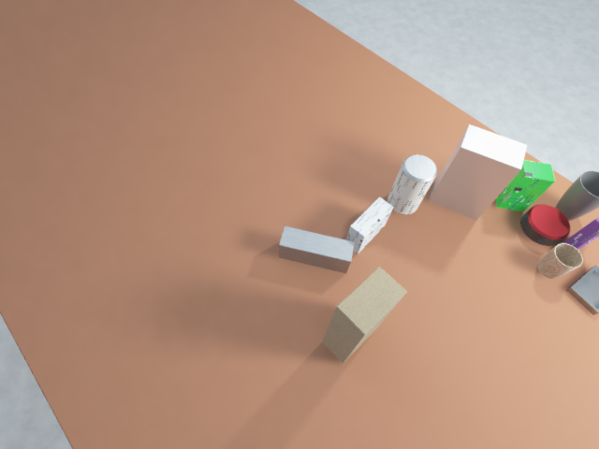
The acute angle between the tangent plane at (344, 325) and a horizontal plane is 90°.
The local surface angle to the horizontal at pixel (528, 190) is 90°.
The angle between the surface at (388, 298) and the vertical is 90°.
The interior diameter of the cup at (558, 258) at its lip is 0.048 meters.
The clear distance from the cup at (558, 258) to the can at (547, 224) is 0.025 meters.
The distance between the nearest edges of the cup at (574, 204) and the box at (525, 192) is 0.058 meters.
